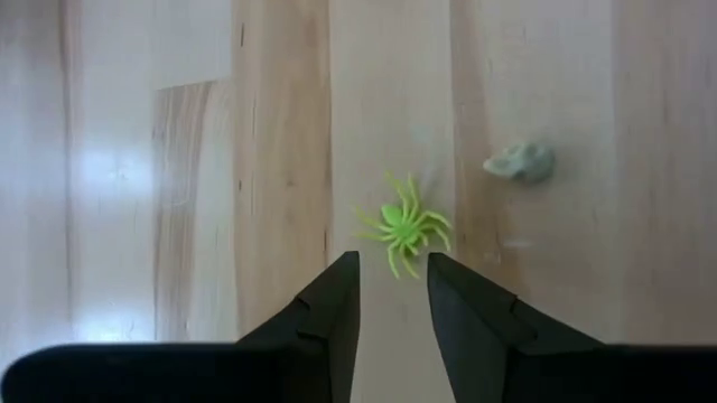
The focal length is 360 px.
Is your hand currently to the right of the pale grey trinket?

no

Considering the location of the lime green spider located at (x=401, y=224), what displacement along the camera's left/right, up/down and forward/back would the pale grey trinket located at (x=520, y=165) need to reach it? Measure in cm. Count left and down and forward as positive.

[3.3, 1.8, 1.6]

